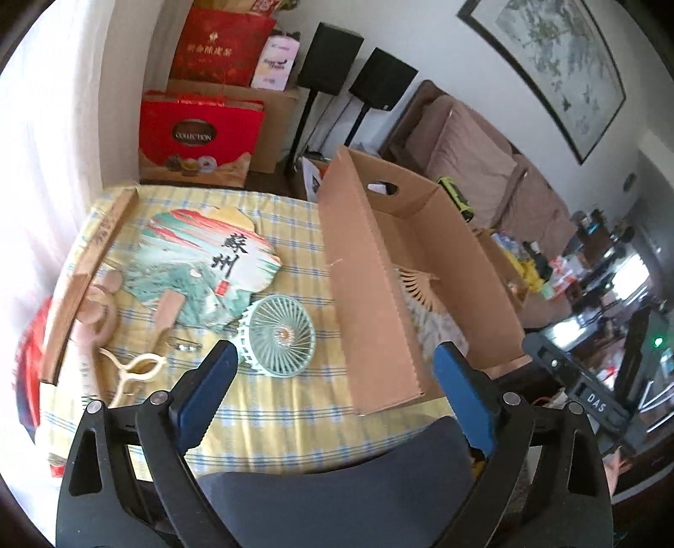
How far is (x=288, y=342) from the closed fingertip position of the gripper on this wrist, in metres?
0.13

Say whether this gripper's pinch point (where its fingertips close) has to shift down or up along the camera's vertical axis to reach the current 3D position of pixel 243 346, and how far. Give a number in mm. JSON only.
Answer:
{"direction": "down", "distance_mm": 34}

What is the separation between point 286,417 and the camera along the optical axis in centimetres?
22.7

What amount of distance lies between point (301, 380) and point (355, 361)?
0.204 feet

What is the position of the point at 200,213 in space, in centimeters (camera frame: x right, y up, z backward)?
(-19.4, 8.3, -33.5)

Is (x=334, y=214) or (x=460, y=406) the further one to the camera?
(x=334, y=214)

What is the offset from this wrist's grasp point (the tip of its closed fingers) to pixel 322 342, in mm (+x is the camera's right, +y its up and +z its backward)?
(-15, -49, -170)

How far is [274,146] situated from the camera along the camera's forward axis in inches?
27.00

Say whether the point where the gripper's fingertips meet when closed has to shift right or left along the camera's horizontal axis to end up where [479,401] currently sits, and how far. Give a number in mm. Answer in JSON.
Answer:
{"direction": "right", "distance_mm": 47}

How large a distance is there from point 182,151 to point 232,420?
0.61 metres

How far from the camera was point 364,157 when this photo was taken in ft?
1.38

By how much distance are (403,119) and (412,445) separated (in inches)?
46.73

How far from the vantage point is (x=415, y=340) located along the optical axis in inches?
8.21

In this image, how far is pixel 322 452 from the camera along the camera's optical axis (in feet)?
0.71

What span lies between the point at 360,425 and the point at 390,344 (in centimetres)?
10.9

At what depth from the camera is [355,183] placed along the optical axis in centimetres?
33.3

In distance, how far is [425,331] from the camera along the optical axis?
36.1 cm

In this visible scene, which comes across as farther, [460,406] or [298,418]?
[298,418]

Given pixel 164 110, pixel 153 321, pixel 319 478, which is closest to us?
pixel 319 478

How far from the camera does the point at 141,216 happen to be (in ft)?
0.95

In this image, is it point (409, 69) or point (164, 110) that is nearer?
point (164, 110)

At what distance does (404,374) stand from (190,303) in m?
0.23

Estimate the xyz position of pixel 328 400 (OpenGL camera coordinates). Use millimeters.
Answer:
(-7, -139, -257)

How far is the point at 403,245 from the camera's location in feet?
1.61

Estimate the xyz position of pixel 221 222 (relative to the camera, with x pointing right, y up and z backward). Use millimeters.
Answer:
(-161, 70, -340)

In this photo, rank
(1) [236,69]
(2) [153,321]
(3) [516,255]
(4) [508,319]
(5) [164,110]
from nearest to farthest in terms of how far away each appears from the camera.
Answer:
(2) [153,321] < (4) [508,319] < (5) [164,110] < (1) [236,69] < (3) [516,255]

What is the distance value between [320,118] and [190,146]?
64.0cm
